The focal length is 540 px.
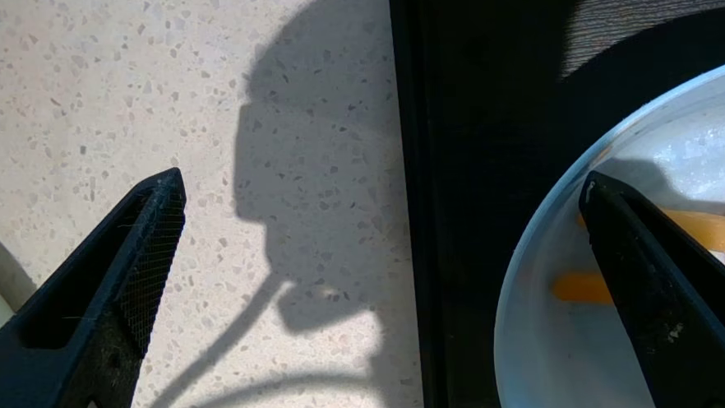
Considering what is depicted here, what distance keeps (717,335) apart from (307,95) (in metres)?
0.129

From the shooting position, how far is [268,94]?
0.176 meters

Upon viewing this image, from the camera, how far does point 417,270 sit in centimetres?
16.2

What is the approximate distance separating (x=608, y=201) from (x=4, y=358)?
0.350ft

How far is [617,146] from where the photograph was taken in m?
0.119

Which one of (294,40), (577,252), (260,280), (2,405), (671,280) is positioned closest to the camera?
(2,405)

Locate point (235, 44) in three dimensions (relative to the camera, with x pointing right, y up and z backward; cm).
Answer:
(-4.2, 5.2, -17.6)

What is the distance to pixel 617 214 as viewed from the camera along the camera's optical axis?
105mm

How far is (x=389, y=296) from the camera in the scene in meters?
0.178

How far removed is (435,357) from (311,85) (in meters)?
0.094

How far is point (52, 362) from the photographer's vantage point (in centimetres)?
6.7

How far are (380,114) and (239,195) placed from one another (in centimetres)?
5.8

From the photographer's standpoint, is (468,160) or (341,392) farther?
(341,392)

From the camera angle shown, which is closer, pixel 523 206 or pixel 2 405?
pixel 2 405

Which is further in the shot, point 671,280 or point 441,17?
point 441,17

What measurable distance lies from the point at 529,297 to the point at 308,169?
8.0 cm

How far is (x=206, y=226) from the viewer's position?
0.193 m

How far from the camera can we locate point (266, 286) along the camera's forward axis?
0.191 meters

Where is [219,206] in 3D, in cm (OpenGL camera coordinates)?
(-5.1, -0.1, -18.9)

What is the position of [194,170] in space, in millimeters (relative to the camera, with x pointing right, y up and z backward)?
(-60, 12, -189)

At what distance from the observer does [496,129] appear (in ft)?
0.509

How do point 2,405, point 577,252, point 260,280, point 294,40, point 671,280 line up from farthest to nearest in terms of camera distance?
point 260,280
point 294,40
point 577,252
point 671,280
point 2,405

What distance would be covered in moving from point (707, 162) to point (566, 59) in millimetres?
43
